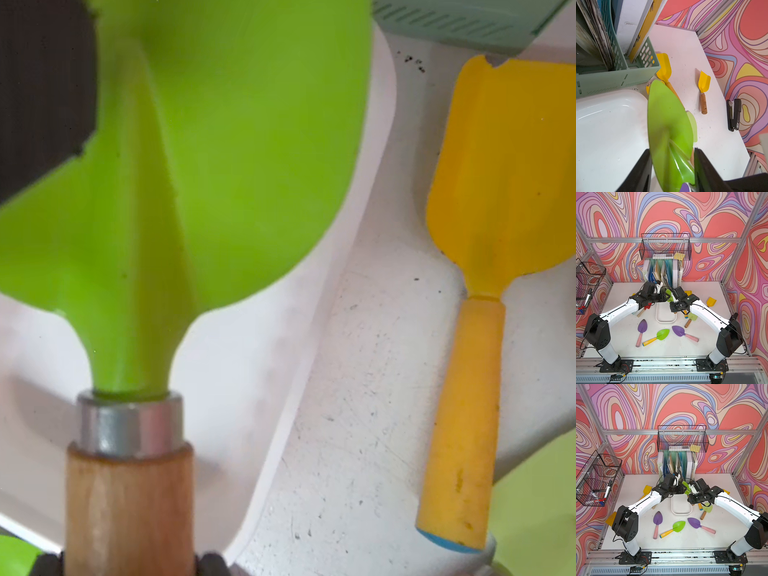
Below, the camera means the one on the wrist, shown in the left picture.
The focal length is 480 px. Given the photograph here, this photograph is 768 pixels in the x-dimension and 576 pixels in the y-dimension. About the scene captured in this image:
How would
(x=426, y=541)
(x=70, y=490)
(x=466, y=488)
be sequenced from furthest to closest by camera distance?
1. (x=426, y=541)
2. (x=466, y=488)
3. (x=70, y=490)

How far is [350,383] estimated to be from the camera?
0.860 feet

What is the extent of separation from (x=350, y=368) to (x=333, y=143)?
0.601 ft

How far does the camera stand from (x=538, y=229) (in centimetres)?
27.1

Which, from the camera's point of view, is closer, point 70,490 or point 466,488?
point 70,490

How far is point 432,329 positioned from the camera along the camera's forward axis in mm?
267

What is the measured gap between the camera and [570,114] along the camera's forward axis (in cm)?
26.7

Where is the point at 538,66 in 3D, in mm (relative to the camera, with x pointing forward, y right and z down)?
(266, 105, -92)

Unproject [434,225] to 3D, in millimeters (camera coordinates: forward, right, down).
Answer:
(266, 65, -27)

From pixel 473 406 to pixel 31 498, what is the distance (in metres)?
0.205

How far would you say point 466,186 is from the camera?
10.60 inches

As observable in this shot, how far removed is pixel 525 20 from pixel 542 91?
0.100 feet

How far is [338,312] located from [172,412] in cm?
19.1

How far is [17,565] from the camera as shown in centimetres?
23.7

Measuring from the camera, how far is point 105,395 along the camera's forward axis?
7.5 centimetres

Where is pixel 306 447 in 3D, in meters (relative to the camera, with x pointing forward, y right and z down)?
(0.258, 0.007, 0.076)

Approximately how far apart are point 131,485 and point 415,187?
23.1 cm

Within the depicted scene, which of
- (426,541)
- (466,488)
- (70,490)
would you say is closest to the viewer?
(70,490)

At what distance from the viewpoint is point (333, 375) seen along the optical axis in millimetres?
262

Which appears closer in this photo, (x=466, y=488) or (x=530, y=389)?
(x=466, y=488)

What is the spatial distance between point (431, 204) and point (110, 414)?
0.732 feet

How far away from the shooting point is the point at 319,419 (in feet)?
0.852

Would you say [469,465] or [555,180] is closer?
[469,465]
